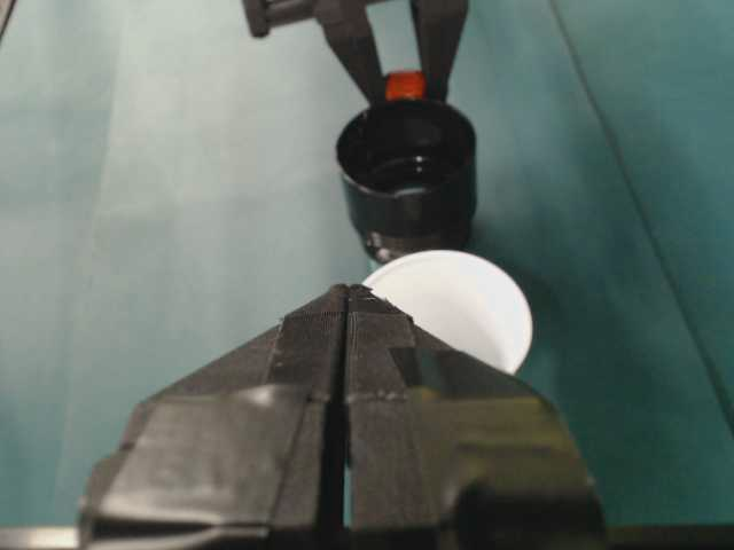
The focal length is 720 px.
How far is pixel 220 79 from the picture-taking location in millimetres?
554

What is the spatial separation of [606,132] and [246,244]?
0.784 feet

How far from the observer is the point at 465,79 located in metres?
0.508

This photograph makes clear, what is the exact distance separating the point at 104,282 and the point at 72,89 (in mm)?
223

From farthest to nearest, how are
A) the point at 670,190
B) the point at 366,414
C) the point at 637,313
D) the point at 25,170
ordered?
the point at 25,170
the point at 670,190
the point at 637,313
the point at 366,414

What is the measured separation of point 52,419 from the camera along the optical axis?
39.1 centimetres

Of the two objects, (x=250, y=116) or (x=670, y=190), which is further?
(x=250, y=116)

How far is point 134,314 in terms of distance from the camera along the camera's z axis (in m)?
0.426

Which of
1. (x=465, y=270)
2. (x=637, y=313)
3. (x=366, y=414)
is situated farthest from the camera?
(x=637, y=313)

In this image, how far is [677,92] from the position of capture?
1.536 ft

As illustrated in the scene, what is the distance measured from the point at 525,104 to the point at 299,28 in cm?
21.0

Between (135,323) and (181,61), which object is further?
(181,61)

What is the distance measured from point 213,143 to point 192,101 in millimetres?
59

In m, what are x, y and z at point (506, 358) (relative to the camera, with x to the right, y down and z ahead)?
(0.054, 0.021, 0.313)

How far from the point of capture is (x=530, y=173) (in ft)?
1.459

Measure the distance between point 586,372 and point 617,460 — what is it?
48mm

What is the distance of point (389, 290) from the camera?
34.1 cm

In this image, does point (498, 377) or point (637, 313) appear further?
point (637, 313)

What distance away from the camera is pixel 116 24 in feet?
2.054

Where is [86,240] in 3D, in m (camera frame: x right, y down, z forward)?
(-0.195, -0.045, 0.471)

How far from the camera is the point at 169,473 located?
5.8cm

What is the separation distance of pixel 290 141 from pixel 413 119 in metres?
0.149

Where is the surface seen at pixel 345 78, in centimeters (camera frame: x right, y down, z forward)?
(-2.7, -17.1, 53.0)
